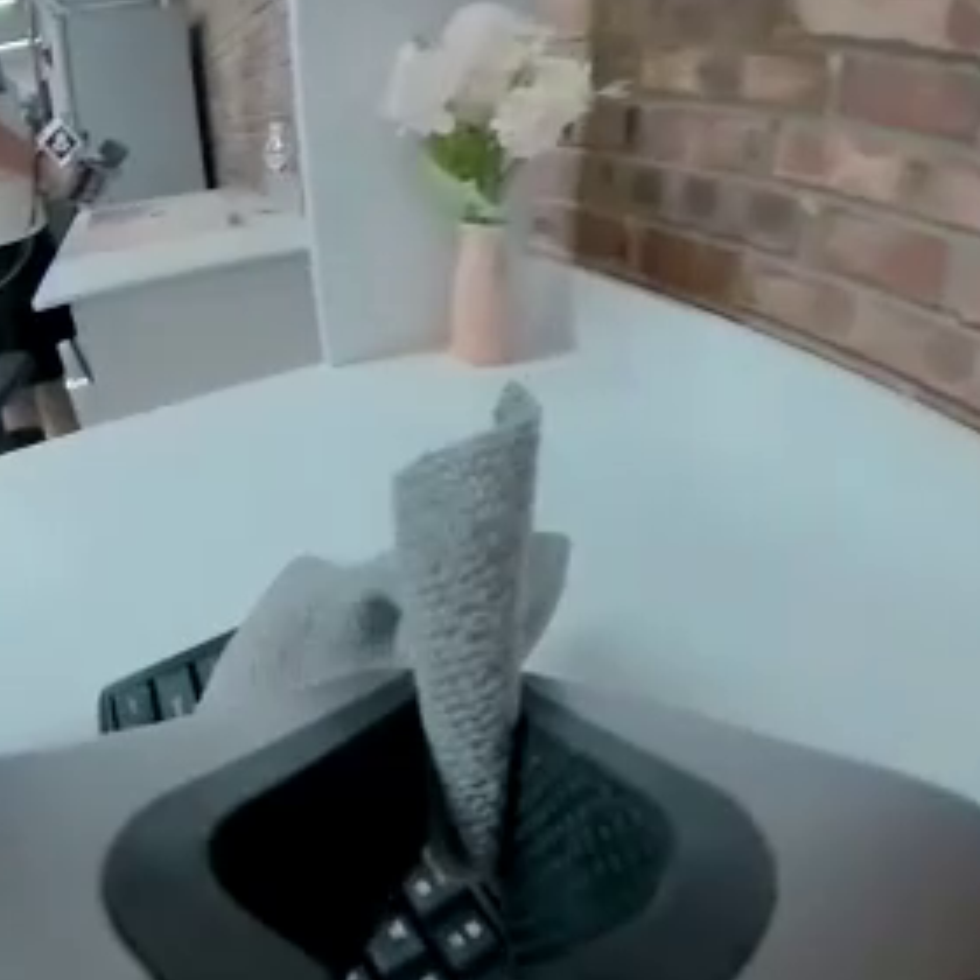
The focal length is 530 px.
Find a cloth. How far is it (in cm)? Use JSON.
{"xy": [474, 537], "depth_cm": 7.9}
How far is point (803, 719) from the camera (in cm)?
19.8
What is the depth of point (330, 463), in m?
0.36
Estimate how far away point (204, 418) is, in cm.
40.8
